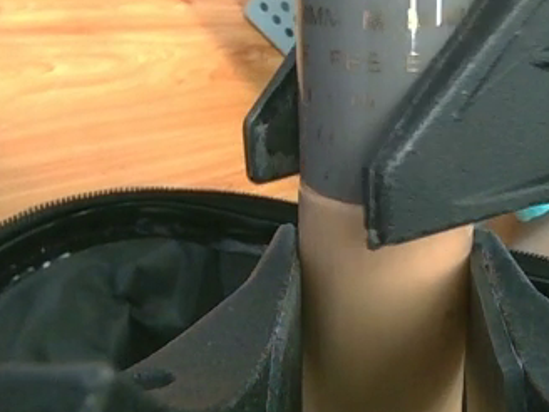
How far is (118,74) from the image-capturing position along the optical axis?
50.9 centimetres

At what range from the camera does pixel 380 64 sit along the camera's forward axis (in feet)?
0.347

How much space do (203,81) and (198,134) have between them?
0.056m

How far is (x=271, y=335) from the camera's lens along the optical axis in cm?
9.0

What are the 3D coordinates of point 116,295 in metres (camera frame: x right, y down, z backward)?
(-0.057, 0.032, -0.285)

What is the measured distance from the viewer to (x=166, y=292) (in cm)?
29.3

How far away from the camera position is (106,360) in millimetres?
279

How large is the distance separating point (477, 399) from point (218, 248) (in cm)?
19.2

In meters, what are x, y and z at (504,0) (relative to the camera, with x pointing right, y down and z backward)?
(0.035, -0.031, -0.104)

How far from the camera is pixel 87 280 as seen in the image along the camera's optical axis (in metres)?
0.281

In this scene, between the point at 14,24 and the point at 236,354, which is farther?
the point at 14,24

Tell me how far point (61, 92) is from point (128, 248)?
0.221m

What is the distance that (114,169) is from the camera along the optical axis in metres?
0.463

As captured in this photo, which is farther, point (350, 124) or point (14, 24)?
point (14, 24)

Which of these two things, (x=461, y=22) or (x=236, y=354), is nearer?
(x=236, y=354)

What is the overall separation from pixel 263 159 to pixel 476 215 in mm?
40

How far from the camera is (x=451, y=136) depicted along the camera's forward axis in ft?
0.347

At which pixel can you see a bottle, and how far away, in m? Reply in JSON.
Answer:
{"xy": [380, 402], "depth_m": 0.125}
